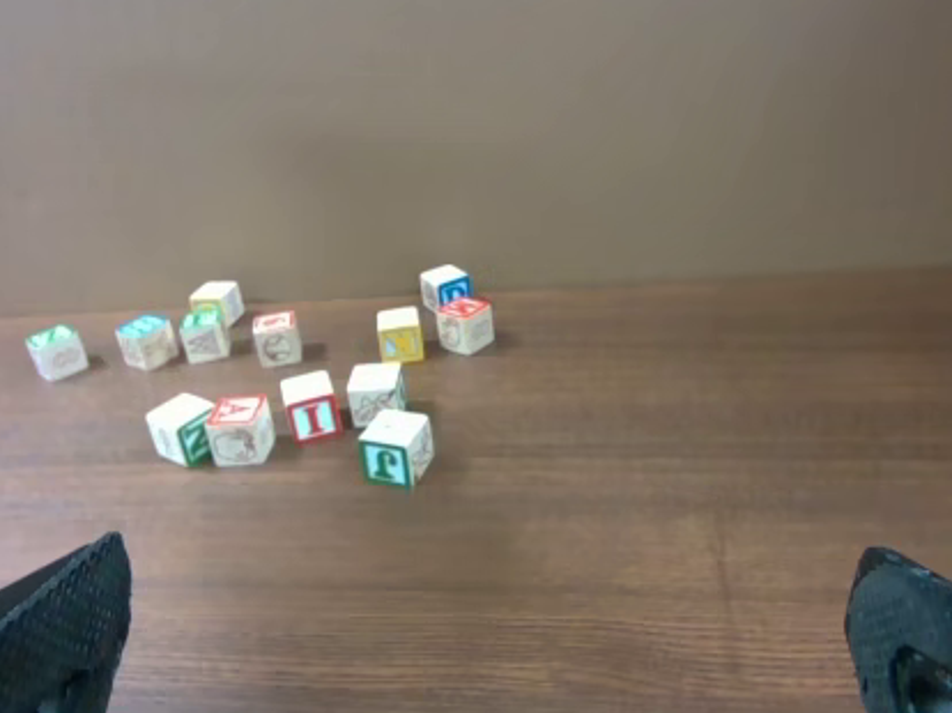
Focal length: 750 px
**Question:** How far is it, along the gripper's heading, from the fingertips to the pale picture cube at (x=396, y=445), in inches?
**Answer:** Ignoring sideways offset, the pale picture cube at (x=396, y=445) is ahead of the fingertips along the approach axis by 10.3 in.

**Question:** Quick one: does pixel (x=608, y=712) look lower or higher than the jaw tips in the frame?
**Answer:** In the frame, pixel (x=608, y=712) appears lower than the jaw tips.

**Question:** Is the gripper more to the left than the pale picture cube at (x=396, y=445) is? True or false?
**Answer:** False

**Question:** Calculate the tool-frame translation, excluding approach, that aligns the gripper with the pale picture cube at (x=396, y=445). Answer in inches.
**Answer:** Aligning the claw with the pale picture cube at (x=396, y=445) in the gripper's frame takes 2.0 in left and 6.3 in down.

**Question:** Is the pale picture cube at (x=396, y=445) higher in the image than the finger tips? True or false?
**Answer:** True.

